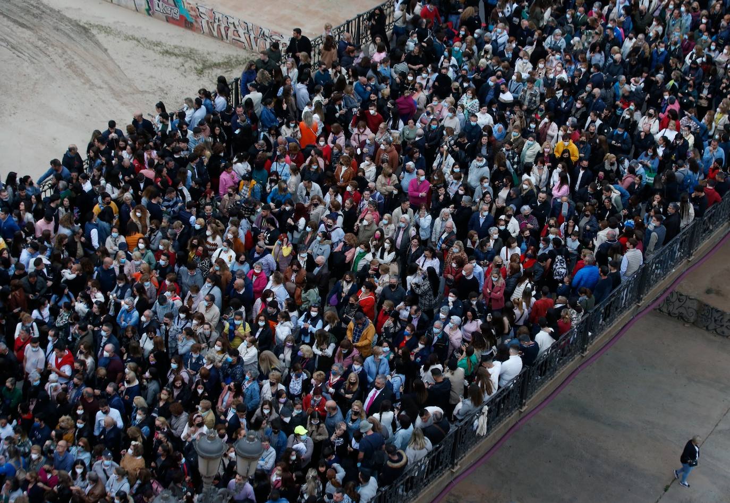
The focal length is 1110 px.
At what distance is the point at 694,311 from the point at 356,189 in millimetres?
9311

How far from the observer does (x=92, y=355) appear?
18766 mm

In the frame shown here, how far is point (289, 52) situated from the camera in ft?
90.1

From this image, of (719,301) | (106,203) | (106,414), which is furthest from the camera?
(719,301)

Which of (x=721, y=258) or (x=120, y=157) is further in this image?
(x=721, y=258)

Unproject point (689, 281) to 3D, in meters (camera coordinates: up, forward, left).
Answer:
(-0.72, 26.80, -7.85)

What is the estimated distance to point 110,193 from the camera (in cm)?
2212

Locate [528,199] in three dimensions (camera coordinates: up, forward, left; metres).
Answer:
(1.00, 21.45, -3.18)

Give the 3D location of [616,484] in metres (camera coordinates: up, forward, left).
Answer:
(-4.58, 21.80, -4.94)

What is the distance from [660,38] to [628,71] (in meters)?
2.04

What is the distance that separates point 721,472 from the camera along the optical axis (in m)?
22.0

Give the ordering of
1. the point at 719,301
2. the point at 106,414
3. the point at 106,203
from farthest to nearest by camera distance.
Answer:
the point at 719,301, the point at 106,203, the point at 106,414

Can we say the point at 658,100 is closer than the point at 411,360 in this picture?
No

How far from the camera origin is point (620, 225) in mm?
21172

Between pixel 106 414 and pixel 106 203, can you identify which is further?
pixel 106 203

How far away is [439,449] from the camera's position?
16.9m

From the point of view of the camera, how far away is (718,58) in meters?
26.1

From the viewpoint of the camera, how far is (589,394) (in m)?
24.0

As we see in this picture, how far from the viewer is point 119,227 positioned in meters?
21.5

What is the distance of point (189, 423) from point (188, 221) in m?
5.39

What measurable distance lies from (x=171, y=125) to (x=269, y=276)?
19.1 ft

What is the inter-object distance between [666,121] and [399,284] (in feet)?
26.5

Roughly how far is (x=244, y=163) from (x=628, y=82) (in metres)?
9.28
